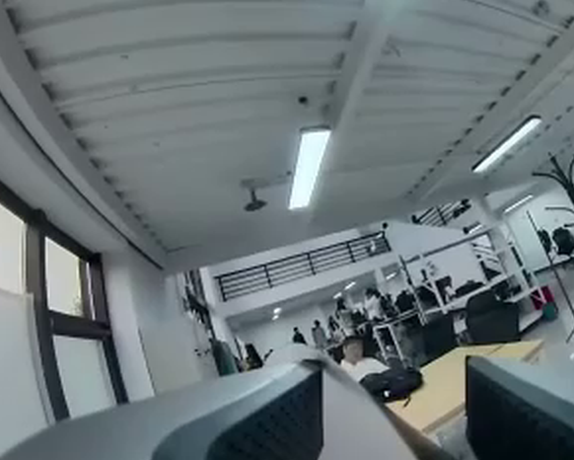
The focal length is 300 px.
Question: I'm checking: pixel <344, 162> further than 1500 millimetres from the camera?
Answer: yes

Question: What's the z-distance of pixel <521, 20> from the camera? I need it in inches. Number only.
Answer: 57.8

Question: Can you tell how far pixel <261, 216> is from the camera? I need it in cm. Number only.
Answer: 383.7

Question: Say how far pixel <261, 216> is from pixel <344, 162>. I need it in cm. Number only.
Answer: 128.6

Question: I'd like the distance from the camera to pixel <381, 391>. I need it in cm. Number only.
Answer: 177.9

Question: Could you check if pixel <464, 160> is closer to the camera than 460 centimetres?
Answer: yes

